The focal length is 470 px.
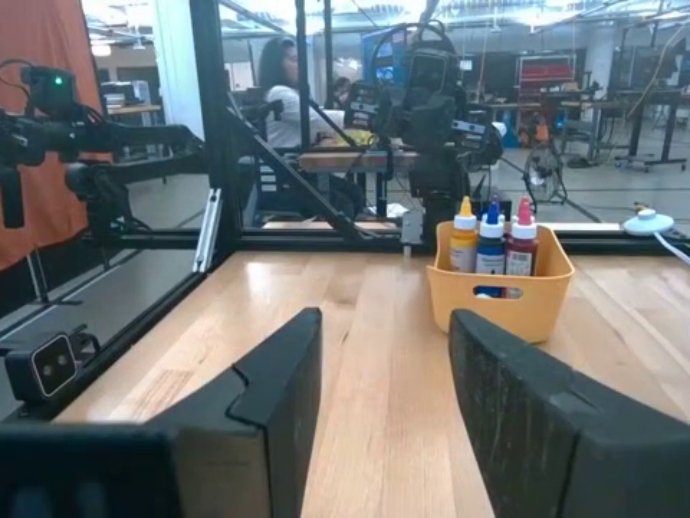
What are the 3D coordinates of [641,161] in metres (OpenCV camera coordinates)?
(2.918, -0.955, 4.607)

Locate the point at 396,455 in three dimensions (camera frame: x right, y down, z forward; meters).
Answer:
(0.036, 0.140, 0.335)

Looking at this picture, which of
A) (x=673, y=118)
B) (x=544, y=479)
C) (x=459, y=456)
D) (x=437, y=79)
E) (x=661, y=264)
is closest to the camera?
(x=544, y=479)

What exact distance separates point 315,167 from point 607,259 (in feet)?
4.846

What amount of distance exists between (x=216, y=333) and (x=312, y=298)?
0.136 meters

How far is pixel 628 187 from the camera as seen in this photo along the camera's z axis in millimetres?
4218

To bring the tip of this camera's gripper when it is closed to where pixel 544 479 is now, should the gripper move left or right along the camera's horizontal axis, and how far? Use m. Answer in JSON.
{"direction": "right", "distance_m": 0.019}

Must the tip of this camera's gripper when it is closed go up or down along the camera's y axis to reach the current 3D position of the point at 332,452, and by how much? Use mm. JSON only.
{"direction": "down", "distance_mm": 122}

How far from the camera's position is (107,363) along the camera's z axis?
46.6 centimetres

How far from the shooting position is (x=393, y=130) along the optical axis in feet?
1.957

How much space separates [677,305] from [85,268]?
125.75 inches

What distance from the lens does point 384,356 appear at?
18.30 inches

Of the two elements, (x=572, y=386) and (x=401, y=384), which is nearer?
(x=572, y=386)

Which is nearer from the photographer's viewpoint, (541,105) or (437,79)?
(437,79)

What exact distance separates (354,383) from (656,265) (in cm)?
51.6

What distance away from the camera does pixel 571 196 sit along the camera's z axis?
409.0cm

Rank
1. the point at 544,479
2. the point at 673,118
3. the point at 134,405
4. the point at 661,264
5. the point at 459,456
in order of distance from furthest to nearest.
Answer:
1. the point at 673,118
2. the point at 661,264
3. the point at 134,405
4. the point at 459,456
5. the point at 544,479

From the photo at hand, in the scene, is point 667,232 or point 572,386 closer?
point 572,386

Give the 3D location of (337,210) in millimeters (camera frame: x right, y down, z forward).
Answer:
(-13, -79, 769)

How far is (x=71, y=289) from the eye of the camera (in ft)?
9.223

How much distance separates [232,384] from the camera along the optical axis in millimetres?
69

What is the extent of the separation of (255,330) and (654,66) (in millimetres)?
5197

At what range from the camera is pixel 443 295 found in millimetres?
491

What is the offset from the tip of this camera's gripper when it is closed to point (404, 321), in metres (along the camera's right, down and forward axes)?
(0.059, 0.053, 0.426)

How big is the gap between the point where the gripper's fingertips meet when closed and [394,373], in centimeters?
34.1

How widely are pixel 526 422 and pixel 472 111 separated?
0.587 metres

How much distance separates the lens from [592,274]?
65.2 centimetres
